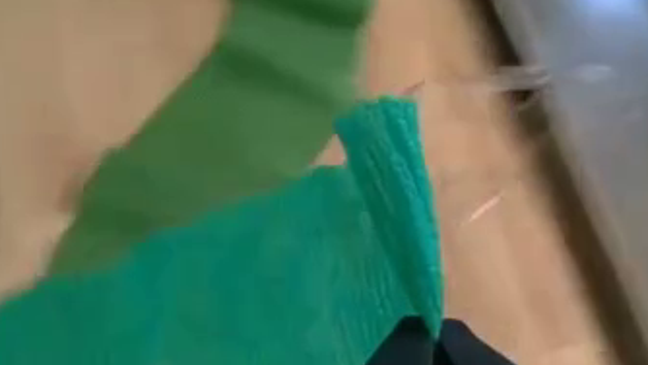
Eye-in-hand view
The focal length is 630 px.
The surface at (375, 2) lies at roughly 0.50 m from the camera.
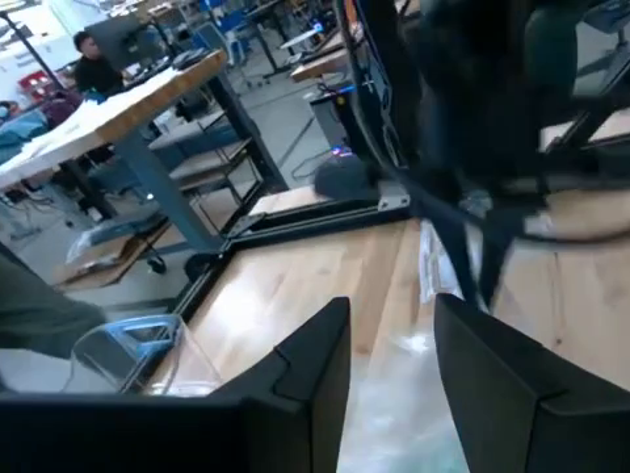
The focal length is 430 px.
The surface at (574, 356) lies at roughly 0.33 m from the camera.
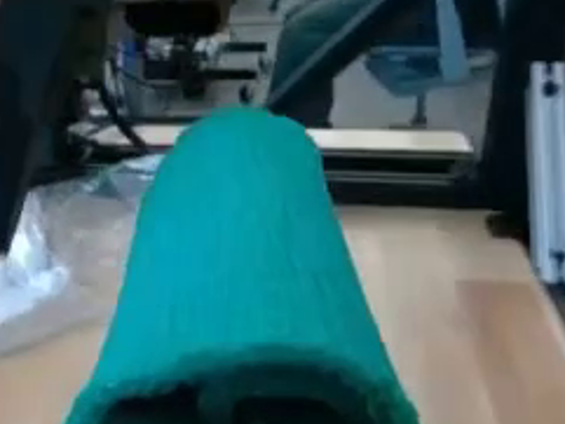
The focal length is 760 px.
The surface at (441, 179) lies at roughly 0.63 m from the camera.
